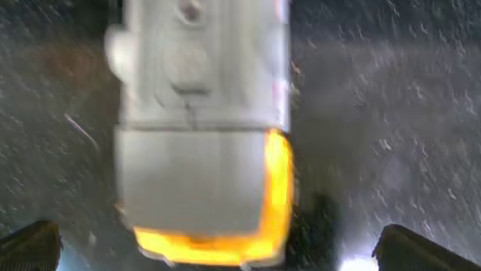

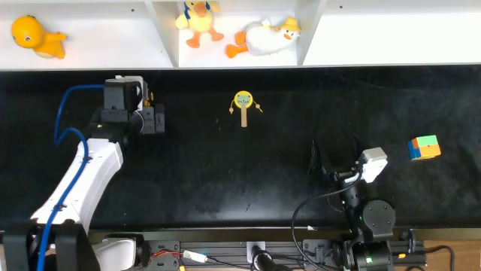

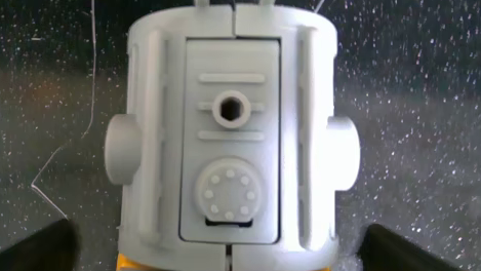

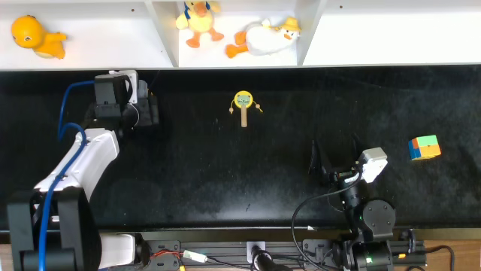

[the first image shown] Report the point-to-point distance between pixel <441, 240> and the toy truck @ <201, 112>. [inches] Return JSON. {"estimate_in": 4.6}
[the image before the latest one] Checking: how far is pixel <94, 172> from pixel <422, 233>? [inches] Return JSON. {"estimate_in": 4.7}
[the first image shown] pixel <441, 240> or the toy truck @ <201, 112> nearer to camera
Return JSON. {"estimate": "toy truck @ <201, 112>"}
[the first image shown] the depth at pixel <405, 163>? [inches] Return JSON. {"estimate_in": 5.7}
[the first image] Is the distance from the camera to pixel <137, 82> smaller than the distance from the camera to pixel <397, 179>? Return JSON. {"estimate": true}
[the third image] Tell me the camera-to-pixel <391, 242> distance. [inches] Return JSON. {"estimate_in": 3.3}
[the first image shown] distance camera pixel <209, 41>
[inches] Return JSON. {"estimate_in": 3.4}
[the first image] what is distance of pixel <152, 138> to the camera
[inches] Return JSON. {"estimate_in": 3.4}
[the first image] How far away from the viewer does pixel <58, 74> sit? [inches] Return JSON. {"estimate_in": 5.9}
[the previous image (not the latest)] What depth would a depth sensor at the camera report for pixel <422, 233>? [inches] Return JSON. {"estimate_in": 5.0}
